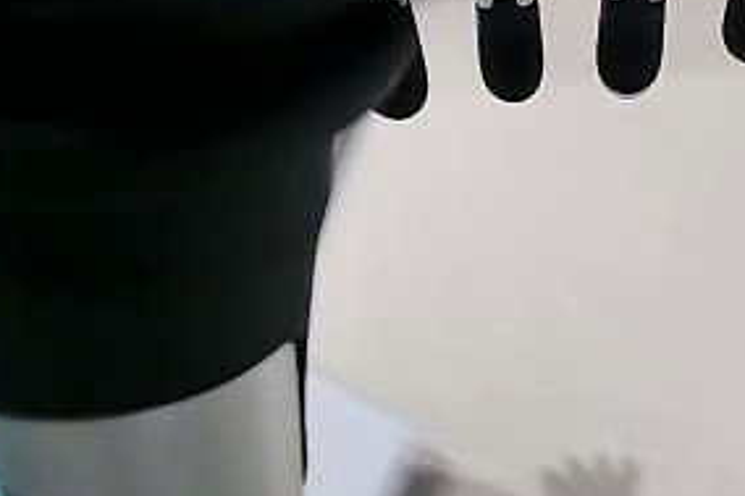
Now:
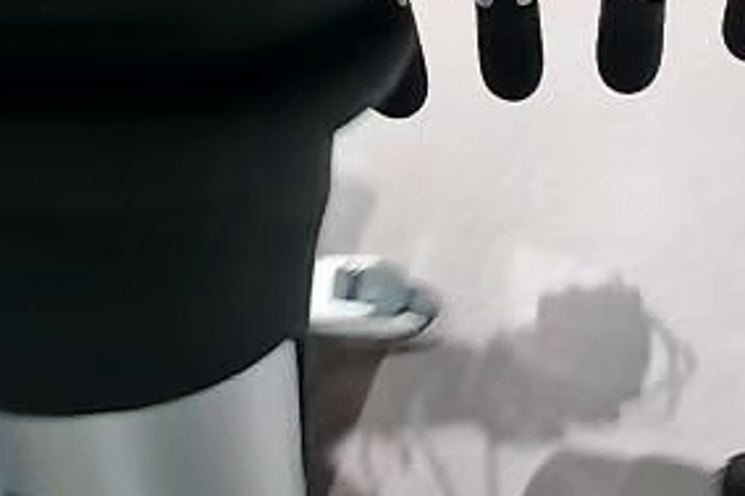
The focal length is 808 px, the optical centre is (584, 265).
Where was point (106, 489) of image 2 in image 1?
on the gripper
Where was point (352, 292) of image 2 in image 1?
out of view
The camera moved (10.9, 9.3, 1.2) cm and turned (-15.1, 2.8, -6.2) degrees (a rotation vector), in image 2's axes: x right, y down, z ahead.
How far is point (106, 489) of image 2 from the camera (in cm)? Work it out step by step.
Match in image 1: it moves with the camera, so can't triangulate
Estimated depth ~ 6.3 cm
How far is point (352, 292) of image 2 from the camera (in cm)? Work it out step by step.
Match in image 1: out of view, so can't triangulate
Estimated depth ~ 70.1 cm
